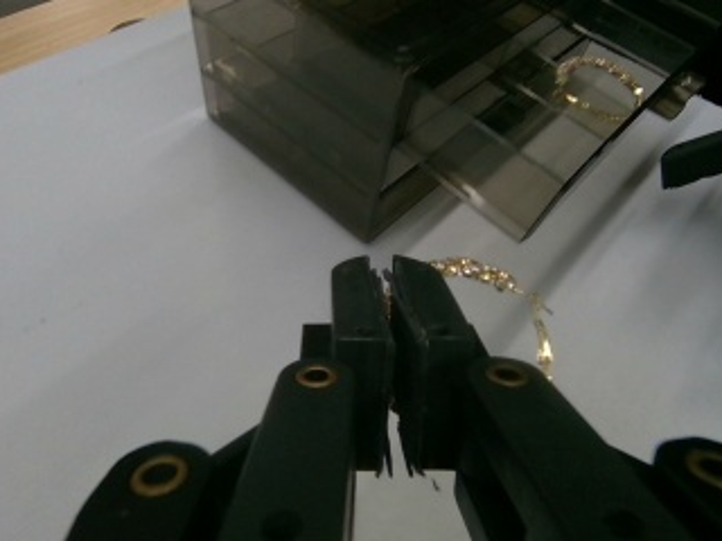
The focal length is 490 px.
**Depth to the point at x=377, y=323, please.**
approximately 3.2in

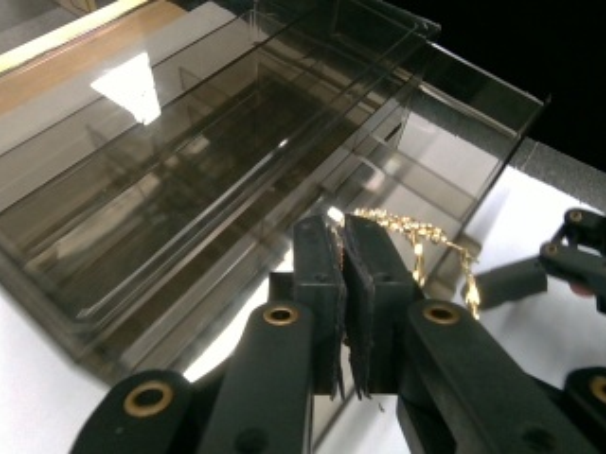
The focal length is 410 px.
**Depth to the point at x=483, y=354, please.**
approximately 2.5in

